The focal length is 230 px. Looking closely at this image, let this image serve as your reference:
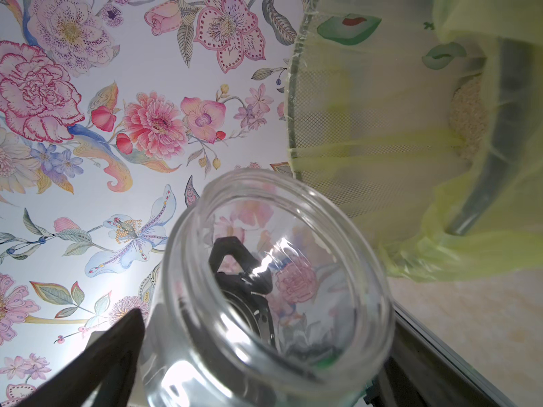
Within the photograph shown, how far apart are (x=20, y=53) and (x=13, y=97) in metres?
0.076

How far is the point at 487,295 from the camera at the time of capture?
369 mm

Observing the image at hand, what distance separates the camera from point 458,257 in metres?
0.126

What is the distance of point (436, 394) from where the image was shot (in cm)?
6.7

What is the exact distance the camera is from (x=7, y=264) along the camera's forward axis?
0.449 m

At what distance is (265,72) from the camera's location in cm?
51.0

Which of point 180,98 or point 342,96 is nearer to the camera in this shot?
point 342,96

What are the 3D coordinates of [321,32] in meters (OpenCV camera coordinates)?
(0.049, -0.159, 0.226)

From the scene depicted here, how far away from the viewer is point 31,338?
50.2cm

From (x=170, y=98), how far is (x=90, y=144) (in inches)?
7.38

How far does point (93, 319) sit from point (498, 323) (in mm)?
792

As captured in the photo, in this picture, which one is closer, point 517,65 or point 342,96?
point 517,65

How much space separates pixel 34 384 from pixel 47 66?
68.5 cm

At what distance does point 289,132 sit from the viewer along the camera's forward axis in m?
0.295

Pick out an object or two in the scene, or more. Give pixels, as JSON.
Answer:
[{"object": "off-white moldy rice", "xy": [468, 119]}]

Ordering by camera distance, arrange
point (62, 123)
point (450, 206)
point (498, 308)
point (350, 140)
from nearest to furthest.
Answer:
point (450, 206), point (350, 140), point (498, 308), point (62, 123)

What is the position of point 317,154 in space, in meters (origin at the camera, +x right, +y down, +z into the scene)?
(0.058, -0.060, 0.297)

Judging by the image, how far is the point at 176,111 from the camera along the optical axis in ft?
1.566
